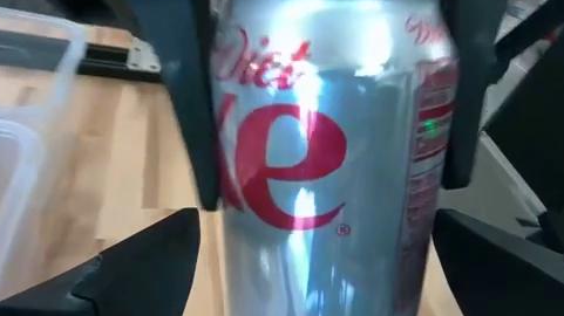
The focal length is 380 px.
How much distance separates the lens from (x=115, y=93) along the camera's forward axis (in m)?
0.608

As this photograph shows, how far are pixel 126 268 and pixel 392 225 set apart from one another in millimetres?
59

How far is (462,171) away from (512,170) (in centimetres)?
276.1

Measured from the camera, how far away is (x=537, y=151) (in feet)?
7.574

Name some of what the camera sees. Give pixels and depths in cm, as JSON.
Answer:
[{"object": "can", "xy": [328, 155], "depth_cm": 8.3}]

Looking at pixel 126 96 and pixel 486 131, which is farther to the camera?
pixel 486 131

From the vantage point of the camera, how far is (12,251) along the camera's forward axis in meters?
0.236

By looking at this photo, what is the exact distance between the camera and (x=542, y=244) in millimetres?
1159

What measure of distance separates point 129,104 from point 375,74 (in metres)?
0.582

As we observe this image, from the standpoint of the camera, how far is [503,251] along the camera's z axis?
78 mm

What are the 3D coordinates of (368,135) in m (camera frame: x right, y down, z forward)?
(0.019, -0.005, 0.081)

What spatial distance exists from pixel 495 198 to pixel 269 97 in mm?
2480

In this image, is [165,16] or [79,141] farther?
[79,141]

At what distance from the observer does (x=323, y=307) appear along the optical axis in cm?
9.6

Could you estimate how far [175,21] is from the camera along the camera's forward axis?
101mm

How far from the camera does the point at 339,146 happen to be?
8.2cm

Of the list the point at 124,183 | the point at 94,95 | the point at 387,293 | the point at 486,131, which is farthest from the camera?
the point at 486,131

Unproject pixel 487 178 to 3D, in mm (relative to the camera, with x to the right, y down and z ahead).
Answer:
(1277, 128, 2343)
